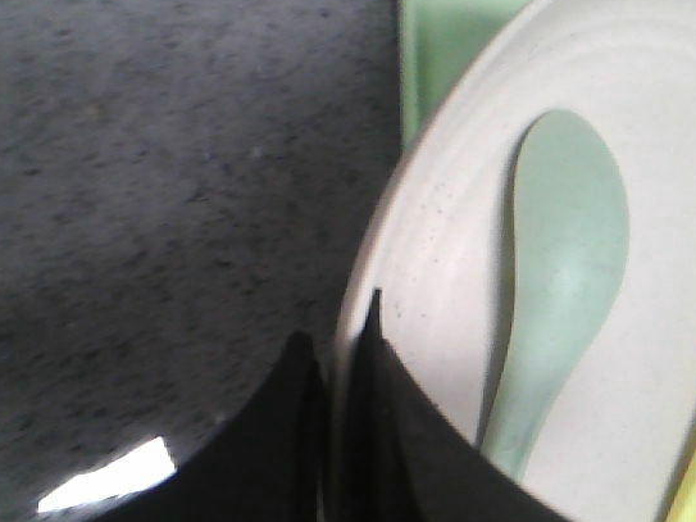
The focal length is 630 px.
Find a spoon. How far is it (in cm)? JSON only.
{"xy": [571, 222], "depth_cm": 16.9}
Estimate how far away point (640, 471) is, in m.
0.19
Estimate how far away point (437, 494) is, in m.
0.07
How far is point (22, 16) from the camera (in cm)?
19.3
